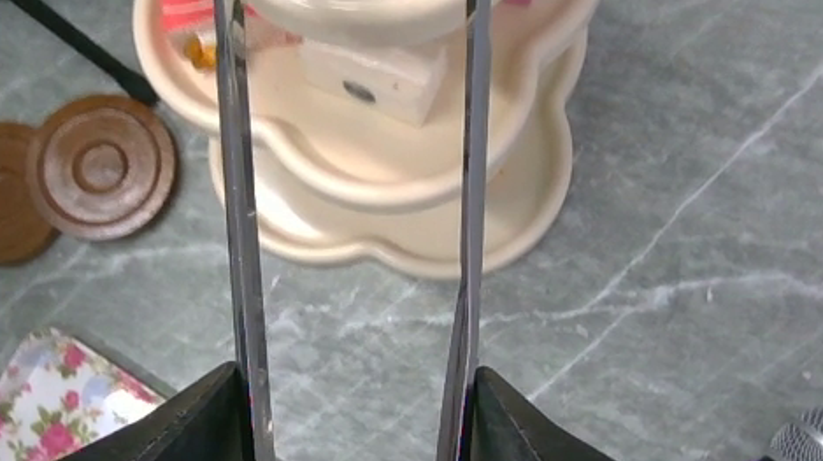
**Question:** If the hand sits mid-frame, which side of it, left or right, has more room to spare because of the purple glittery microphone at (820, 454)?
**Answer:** left

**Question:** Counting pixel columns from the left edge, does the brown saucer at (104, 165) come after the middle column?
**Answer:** no

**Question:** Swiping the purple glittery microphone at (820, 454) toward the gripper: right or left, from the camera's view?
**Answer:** left

